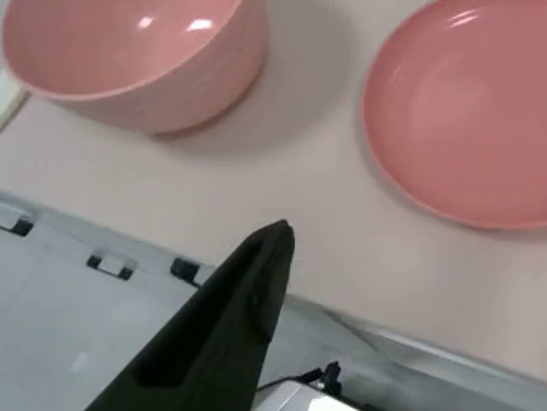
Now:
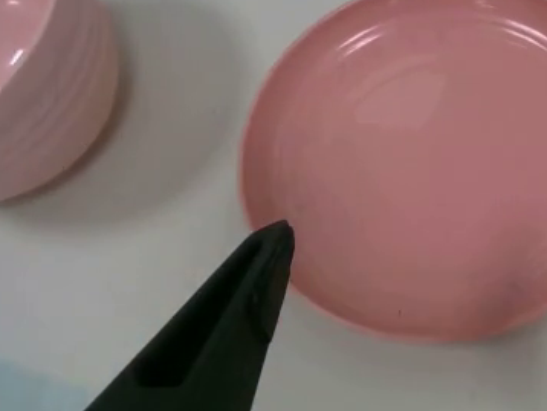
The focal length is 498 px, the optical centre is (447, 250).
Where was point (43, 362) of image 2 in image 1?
[199, 252]
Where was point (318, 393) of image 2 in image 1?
[416, 278]
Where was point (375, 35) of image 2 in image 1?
[469, 18]
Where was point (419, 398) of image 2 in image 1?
[494, 283]
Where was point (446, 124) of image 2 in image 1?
[518, 89]
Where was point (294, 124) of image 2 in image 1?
[399, 84]
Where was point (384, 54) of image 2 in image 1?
[470, 36]
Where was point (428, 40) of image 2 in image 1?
[505, 27]
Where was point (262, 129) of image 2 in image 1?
[376, 85]
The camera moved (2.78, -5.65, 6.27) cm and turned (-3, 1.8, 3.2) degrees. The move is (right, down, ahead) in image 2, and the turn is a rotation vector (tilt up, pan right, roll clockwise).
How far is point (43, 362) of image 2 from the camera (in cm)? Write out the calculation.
Same point in image 1: (199, 252)
Lens distortion: small
With the camera's turn undone = (199, 252) rotated by (3, -1.8, -3.2) degrees = (179, 240)
Shift in x = 179 - 43 = 136 px
Pixels from centre = 179 - 447 = -268 px
Depth = (focal length * move right - pixels from centre * move ahead) / shift = (498 * 2.78 - (-268) * 6.27) / 136 = (1384.44 - (-1680.36)) / 136 = 3064.8 / 136 = 22.5 cm
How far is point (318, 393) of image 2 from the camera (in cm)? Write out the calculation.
Same point in image 1: (416, 278)
Lens distortion: small
With the camera's turn undone = (416, 278) rotated by (3, -1.8, -3.2) degrees = (401, 254)
Shift in y = 254 - 393 = -139 px
Pixels from centre = 254 - 250 = 4 px
Depth = (focal length * move down - pixels from centre * move ahead) / shift = (498 * (-5.65) - 4 * 6.27) / (-139) = (-2813.7 - 25.08) / (-139) = -2838.78 / (-139) = 20.4 cm
